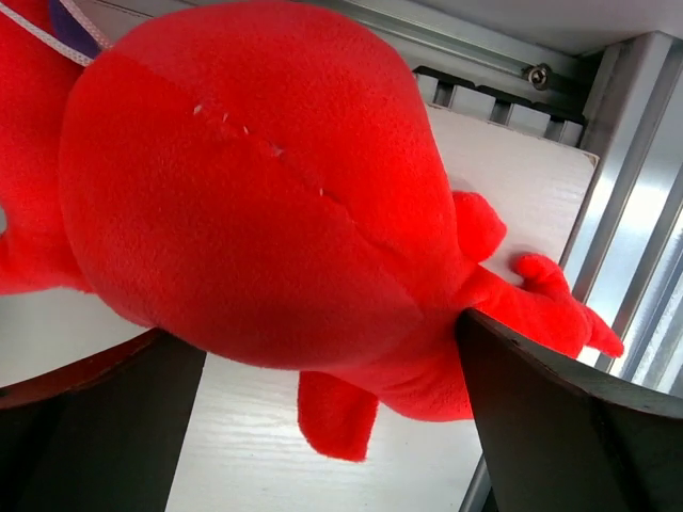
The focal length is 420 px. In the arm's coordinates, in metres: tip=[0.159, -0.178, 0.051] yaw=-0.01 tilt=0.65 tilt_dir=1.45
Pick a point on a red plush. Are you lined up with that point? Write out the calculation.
Red plush: at (245, 191)
Spot straight below the gripper: (330, 316)
Gap right in the picture ≈ -0.023 m
Gap up in the picture ≈ 0.046 m
Picture right, in the arm's axes = (cos(yaw), sin(yaw)) = (cos(-0.01), sin(-0.01)) = (1.000, -0.010)
Picture up, in the arm's axes = (-sin(yaw), cos(yaw)) = (0.010, 1.000)
Move = gap right × picture right + gap up × picture up = -0.023 × (1.000, -0.010) + 0.046 × (0.010, 1.000) = (-0.023, 0.046) m
New position = tip + move = (0.159, -0.178) + (-0.023, 0.046) = (0.136, -0.132) m
Length of the move = √((-0.023)² + 0.046²) = 0.051 m
Lined up (within 0.02 m)? 0.051 ≥ 0.02, so no
